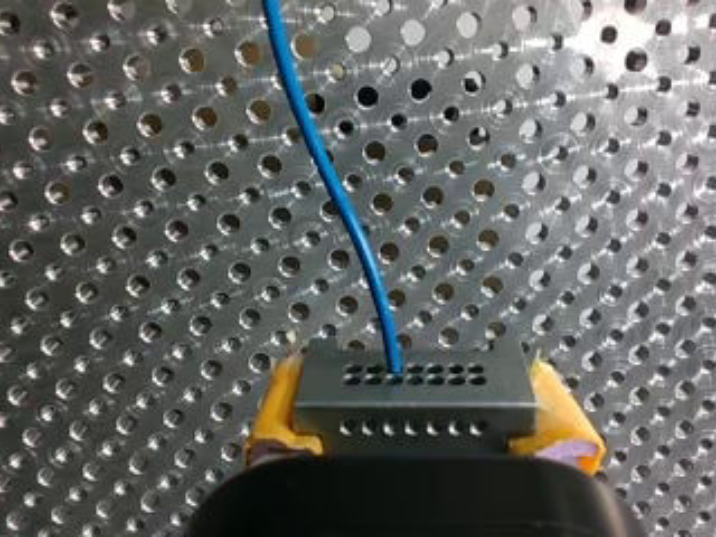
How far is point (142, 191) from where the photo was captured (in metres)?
0.263

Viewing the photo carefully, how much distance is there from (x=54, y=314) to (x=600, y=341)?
0.735ft

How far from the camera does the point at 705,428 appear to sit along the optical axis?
292mm

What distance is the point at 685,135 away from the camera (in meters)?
0.253

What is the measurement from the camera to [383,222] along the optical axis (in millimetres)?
266

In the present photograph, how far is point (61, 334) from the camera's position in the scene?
281 mm

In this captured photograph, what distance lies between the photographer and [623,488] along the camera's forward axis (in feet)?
0.997

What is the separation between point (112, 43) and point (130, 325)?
107mm

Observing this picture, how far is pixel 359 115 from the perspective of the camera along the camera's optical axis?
25.3 cm

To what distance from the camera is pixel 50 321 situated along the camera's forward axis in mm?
280

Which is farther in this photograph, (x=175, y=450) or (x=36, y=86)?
(x=175, y=450)

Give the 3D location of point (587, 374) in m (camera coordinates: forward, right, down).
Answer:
(0.285, 0.099, 0.046)

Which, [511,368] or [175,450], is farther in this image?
[175,450]

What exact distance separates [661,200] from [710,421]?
4.22 inches

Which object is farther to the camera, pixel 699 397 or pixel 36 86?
pixel 699 397

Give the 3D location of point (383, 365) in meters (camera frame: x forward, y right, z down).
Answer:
(0.120, 0.005, 0.017)

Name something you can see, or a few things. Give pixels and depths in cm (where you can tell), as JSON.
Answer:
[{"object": "blue cable", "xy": [343, 211]}, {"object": "perforated table", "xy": [654, 224], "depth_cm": 26.4}, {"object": "connector", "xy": [415, 401], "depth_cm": 11.1}]

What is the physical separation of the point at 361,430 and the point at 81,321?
20.0 centimetres
